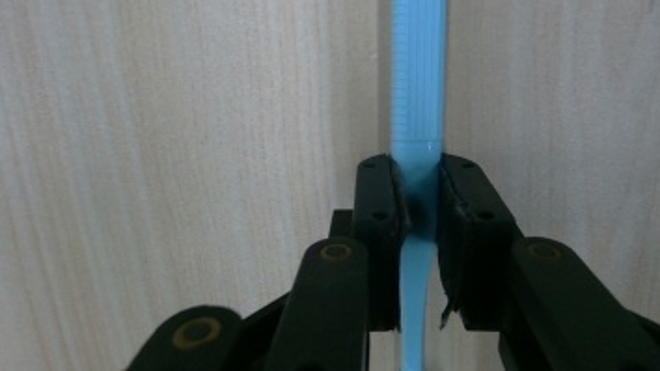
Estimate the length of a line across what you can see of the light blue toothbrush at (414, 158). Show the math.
Actual size ≈ 1.0 cm
Edge pixels: (393, 158), (439, 158)
Apparent size = 439 − 393 = 46 px
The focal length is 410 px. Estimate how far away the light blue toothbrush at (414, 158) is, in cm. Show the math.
Depth = focal length × actual size ÷ apparent size = 410 × 1.0 ÷ 46 = 8.9 cm
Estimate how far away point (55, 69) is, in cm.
10.2
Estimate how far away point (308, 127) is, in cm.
10.6
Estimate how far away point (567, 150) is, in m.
0.108
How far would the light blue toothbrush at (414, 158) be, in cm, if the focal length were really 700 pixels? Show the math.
Depth = focal length × actual size ÷ apparent size = 700 × 1.0 ÷ 46 = 15.2 cm
